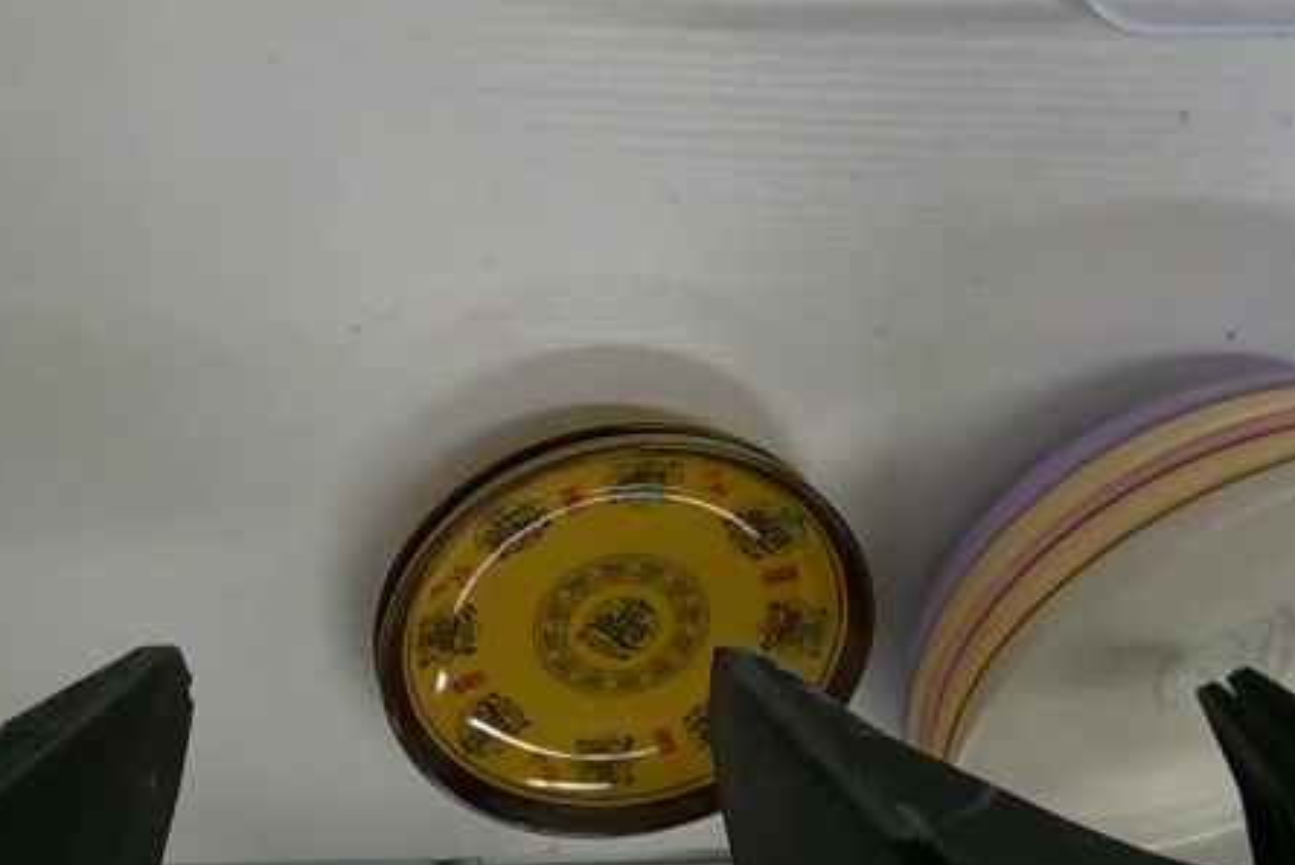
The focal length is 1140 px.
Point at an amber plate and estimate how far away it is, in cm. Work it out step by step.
Pixel: (557, 604)
Endpoints: (433, 780), (793, 475)
Span in pixels = √((793 − 433)² + (780 − 475)²) = 472 px
Physical span ≈ 14.7 cm
Distance from the camera = focal length × physical span ÷ span in pixels = 1140 × 14.7 ÷ 472 = 35.5 cm
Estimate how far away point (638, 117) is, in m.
0.286
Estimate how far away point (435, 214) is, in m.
0.294
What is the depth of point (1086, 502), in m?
0.323
